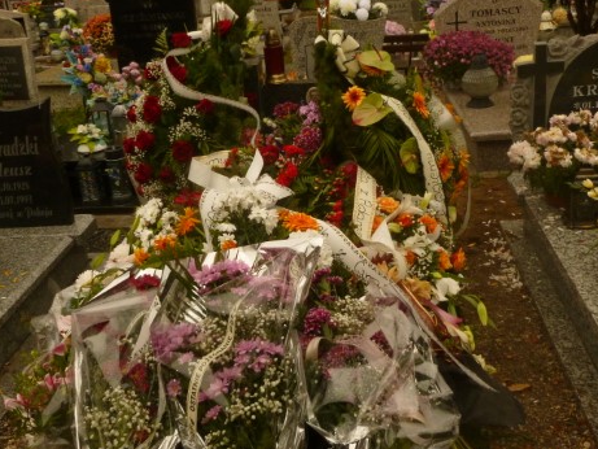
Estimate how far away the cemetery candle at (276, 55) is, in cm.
317.7
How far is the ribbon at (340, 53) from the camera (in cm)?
308.0
